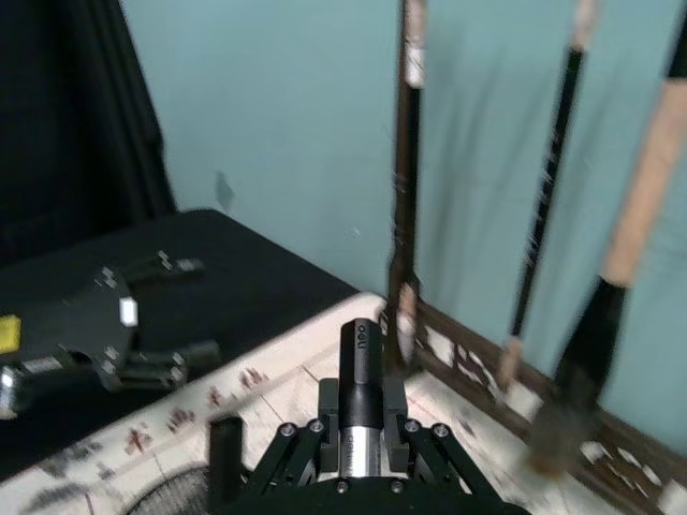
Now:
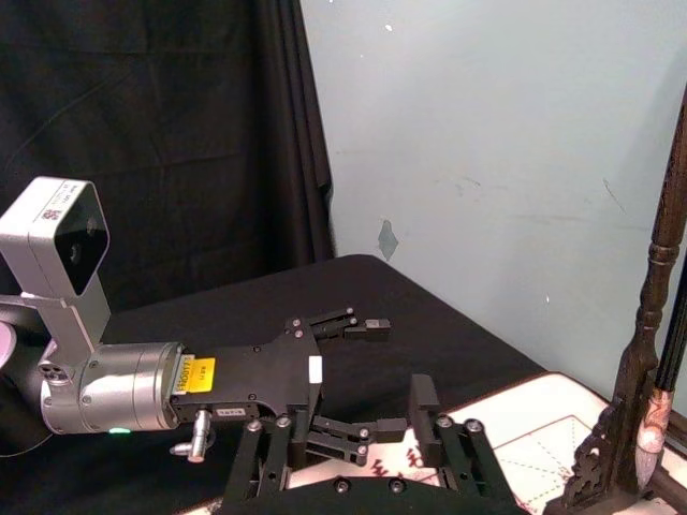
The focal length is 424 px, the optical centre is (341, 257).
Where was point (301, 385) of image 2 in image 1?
[113, 328]
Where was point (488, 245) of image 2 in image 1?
[307, 187]
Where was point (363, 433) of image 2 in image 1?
[176, 358]
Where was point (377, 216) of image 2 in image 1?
[211, 168]
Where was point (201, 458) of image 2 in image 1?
[14, 414]
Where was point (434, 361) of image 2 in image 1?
[266, 297]
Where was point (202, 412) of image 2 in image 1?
[6, 368]
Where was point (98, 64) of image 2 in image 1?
out of view
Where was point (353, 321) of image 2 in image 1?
[168, 265]
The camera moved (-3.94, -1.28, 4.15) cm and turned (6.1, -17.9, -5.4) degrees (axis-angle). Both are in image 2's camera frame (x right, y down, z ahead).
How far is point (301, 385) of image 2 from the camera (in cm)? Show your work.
Match in image 1: (113, 328)
Lens distortion: small
Without the rotation = (113, 328) rotated by (-6.1, 17.9, 5.4) degrees = (254, 351)
Shift in x = 254 − 301 = -47 px
Pixels from centre = 254 − 341 = -87 px
Depth = (focal length × move right − pixels from centre × move ahead) ÷ shift = (424 × (-3.94) − (-87) × 4.15) ÷ (-47) = (-1670.56 − (-361.05)) ÷ (-47) = -1309.51 ÷ (-47) = 27.9 cm
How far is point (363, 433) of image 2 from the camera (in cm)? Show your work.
Match in image 1: (176, 358)
Lens distortion: small
Without the rotation = (176, 358) rotated by (-6.1, 17.9, 5.4) degrees = (303, 389)
Shift in x = 303 − 363 = -60 px
Pixels from centre = 303 − 341 = -38 px
Depth = (focal length × move right − pixels from centre × move ahead) ÷ shift = (424 × (-3.94) − (-38) × 4.15) ÷ (-60) = (-1670.56 − (-157.7)) ÷ (-60) = -1512.86 ÷ (-60) = 25.2 cm
